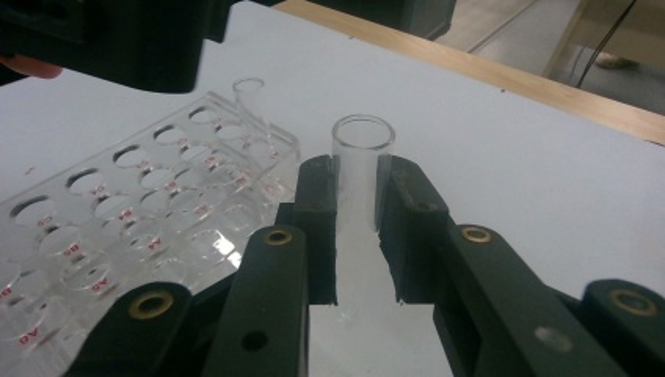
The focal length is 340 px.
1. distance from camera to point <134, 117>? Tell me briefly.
The picture puts point <134, 117> at a depth of 0.317 m.
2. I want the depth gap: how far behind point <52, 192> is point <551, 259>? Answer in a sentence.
Subtracting the depth of point <52, 192> from that of point <551, 259> gives 0.060 m.
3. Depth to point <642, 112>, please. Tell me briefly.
Point <642, 112> lies at roughly 0.377 m from the camera.
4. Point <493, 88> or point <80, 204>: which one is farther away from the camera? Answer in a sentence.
Of point <493, 88> and point <80, 204>, the more remote from the camera is point <493, 88>.
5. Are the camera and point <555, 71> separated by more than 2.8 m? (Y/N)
N.
